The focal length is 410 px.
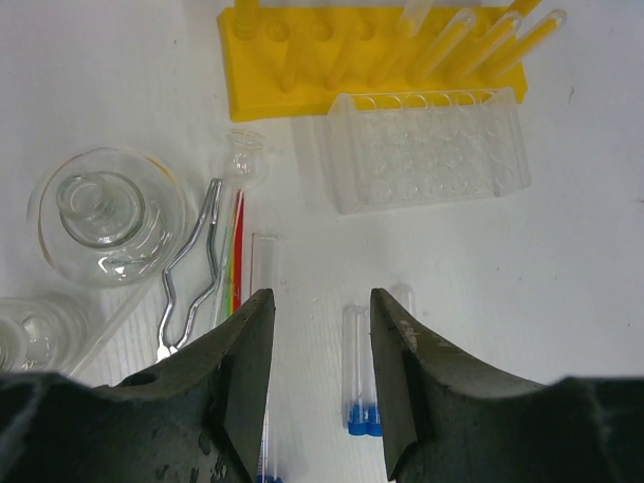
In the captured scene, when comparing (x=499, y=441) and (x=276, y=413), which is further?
(x=276, y=413)

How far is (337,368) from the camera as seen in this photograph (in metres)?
0.280

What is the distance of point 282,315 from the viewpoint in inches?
10.89

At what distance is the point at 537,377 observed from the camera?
31.1 centimetres

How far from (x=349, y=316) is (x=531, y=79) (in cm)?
25.3

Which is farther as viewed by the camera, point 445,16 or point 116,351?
point 445,16

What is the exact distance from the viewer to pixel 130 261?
0.714ft

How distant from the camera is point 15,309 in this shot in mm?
228

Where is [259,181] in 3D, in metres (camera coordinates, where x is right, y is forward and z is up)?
(-0.043, 0.285, 0.041)

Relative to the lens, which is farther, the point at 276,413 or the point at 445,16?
the point at 445,16

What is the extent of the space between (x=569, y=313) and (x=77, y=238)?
0.345 m

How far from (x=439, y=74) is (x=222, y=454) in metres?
0.307

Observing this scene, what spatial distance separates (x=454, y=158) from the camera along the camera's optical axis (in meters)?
0.317

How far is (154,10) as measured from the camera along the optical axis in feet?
0.935

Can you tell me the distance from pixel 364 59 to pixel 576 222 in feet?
0.714

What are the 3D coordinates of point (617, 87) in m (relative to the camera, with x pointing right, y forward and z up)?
(0.264, 0.363, 0.138)

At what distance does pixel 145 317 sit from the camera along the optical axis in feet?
0.849

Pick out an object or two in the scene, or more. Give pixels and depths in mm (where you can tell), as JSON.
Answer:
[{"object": "thin red rod", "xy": [238, 240], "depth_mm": 275}, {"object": "glass flask", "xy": [107, 214]}, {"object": "desk", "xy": [574, 310], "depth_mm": 325}]
